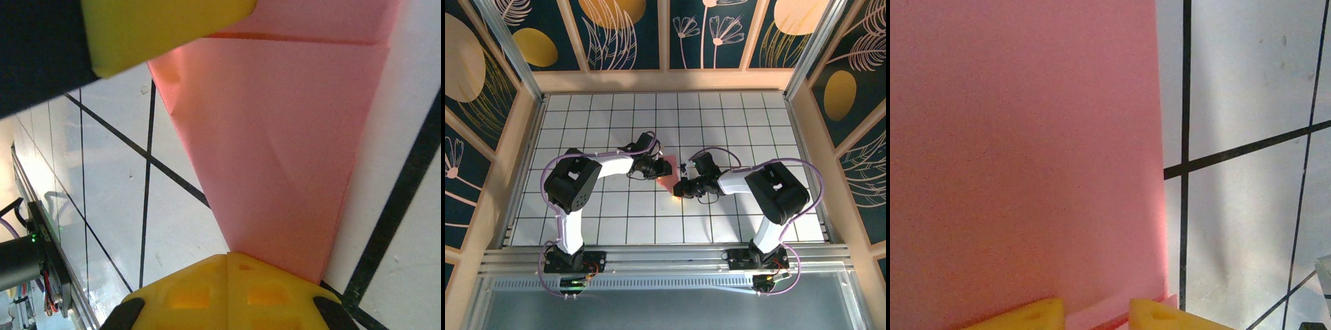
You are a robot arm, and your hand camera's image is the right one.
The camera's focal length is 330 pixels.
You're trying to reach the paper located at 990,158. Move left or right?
left

